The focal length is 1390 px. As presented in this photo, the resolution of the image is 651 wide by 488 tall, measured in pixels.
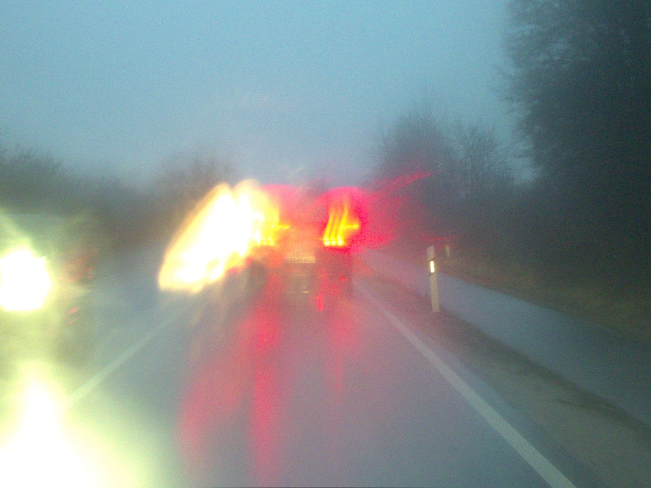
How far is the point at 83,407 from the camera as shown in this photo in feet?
36.9

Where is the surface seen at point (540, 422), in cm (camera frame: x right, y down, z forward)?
(170, 140, 1104)

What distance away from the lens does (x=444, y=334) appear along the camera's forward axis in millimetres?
19056

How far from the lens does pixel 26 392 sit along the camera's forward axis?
1550 cm

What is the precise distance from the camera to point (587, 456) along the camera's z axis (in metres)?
9.45

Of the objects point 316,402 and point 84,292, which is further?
point 316,402

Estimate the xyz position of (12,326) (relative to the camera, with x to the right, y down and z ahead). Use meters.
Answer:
(-3.48, 0.91, 15.46)

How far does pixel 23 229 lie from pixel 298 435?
7.32m

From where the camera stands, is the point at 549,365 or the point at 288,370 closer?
the point at 549,365

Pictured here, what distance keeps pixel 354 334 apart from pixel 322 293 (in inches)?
33.2

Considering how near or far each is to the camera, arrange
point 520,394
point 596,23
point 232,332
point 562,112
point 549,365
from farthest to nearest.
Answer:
point 562,112
point 596,23
point 232,332
point 549,365
point 520,394

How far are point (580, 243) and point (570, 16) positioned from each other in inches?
942

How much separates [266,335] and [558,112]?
1520cm

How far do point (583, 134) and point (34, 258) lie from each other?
61.8 feet

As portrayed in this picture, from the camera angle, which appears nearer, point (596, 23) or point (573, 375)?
point (573, 375)

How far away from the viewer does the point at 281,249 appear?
71.2ft

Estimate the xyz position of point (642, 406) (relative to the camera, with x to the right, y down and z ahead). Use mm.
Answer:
(2817, 1440, 12419)

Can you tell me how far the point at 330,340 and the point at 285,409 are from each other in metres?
1.28

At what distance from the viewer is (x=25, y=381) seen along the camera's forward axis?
15.6 metres

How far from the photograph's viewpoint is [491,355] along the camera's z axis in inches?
623

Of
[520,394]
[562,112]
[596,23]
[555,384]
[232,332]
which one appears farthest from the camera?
[562,112]

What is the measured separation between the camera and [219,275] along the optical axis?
21707 millimetres

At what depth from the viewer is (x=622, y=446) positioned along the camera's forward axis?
398 inches
